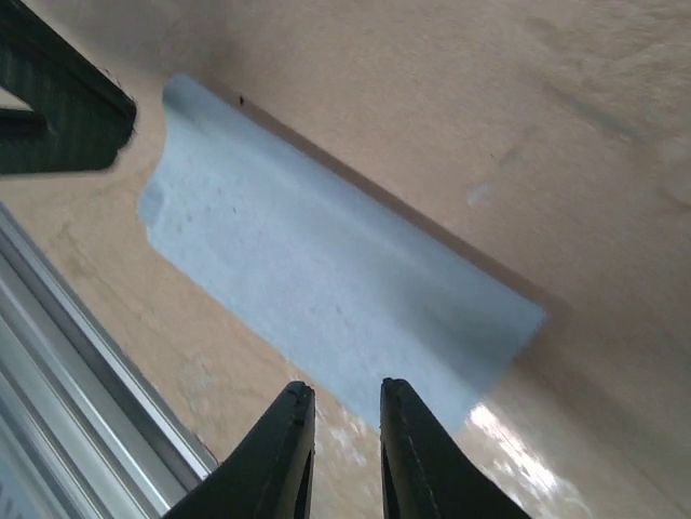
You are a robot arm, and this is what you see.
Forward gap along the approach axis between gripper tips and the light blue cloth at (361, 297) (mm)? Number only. 44
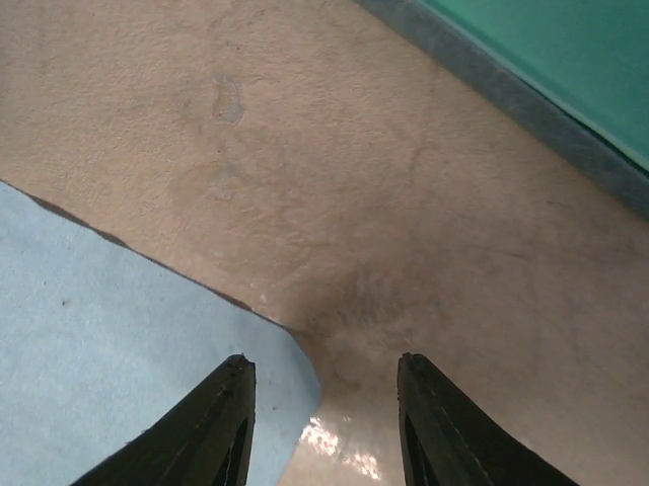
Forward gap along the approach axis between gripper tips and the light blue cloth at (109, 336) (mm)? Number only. 22
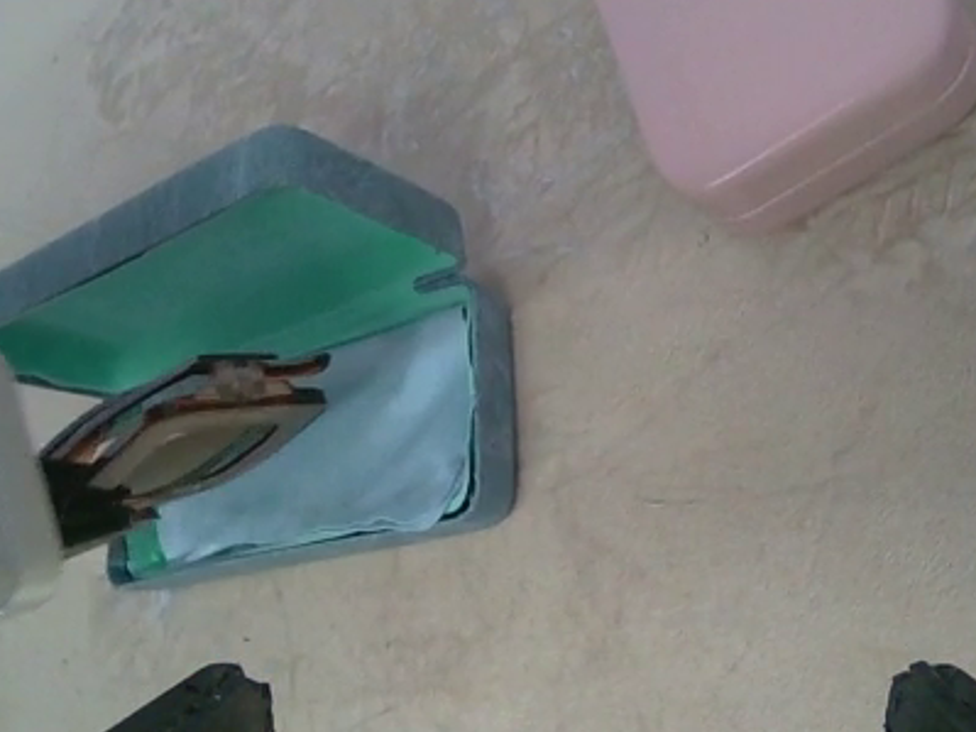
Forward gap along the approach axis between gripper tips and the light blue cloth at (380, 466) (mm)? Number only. 163
